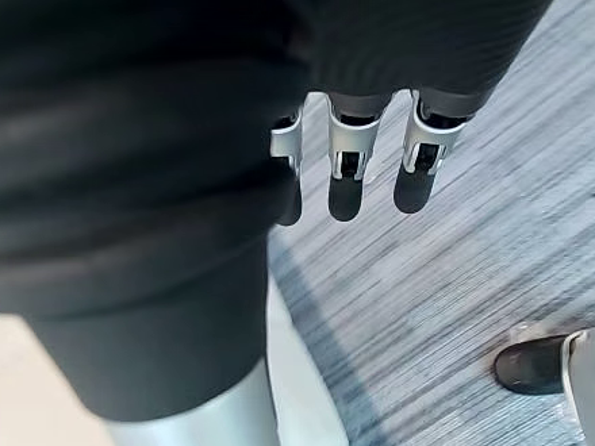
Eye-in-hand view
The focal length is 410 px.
**Question:** Of the two, point (484, 303) and point (284, 402), which one is farther back? Reply in plain English.
**Answer:** point (484, 303)

**Question:** What's the range from the camera to point (506, 343) (cm)? Reply in plain English.
**Answer:** Maybe 51.7 cm.

**Question:** What's the camera depth reading for point (233, 352) (cm)? Reply in plain English.
**Answer:** Roughly 6.4 cm.

**Question:** If I drew a straight line from point (506, 343) to point (284, 402), how long would it be (cm)? Reply in plain English.
**Answer:** It comes to 29.8 cm.

**Question:** What's the depth to point (153, 164) (cm)? Reply in plain English.
**Answer:** Its depth is about 5.0 cm.

